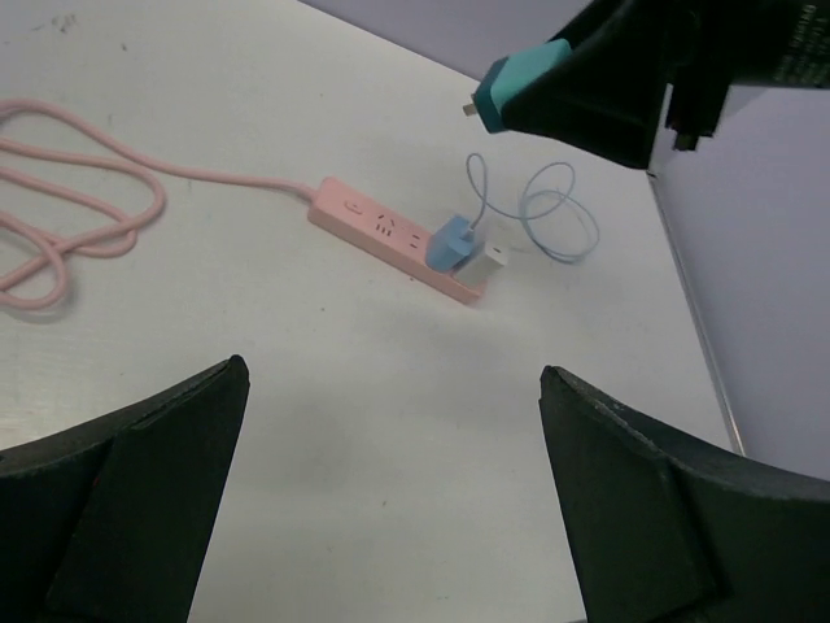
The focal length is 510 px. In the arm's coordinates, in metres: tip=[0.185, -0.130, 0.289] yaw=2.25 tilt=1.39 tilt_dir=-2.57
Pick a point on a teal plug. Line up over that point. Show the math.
Teal plug: pixel (511, 74)
Where the gripper would land: (205, 492)
Gap right in the image ≈ 0.067 m
Gap up in the image ≈ 0.183 m
Image right, in the arm's axes = (cos(yaw), sin(yaw)) = (cos(2.25), sin(2.25)) = (-0.628, 0.778)
Image up, in the arm's axes = (-sin(yaw), cos(yaw)) = (-0.778, -0.628)
Move = gap right · image right + gap up · image up = 0.067 · (-0.628, 0.778) + 0.183 · (-0.778, -0.628) = (-0.184, -0.063) m
New position = tip + move = (0.185, -0.130) + (-0.184, -0.063) = (0.001, -0.193) m
Distance to move = √((-0.184)² + (-0.063)²) = 0.194 m
Lined up already (within 0.02 m)? 0.194 ≥ 0.02, so no
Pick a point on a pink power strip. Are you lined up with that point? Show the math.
Pink power strip: pixel (341, 210)
Where the gripper would land: (205, 492)
Gap right in the image ≈ 0.071 m
Gap up in the image ≈ 0.264 m
Image right, in the arm's axes = (cos(yaw), sin(yaw)) = (cos(2.25), sin(2.25)) = (-0.628, 0.778)
Image up, in the arm's axes = (-sin(yaw), cos(yaw)) = (-0.778, -0.628)
Move = gap right · image right + gap up · image up = 0.071 · (-0.628, 0.778) + 0.264 · (-0.778, -0.628) = (-0.250, -0.111) m
New position = tip + move = (0.185, -0.130) + (-0.250, -0.111) = (-0.065, -0.241) m
Distance to move = √((-0.250)² + (-0.111)²) = 0.274 m
Lined up (within 0.02 m)? 0.274 ≥ 0.02, so no
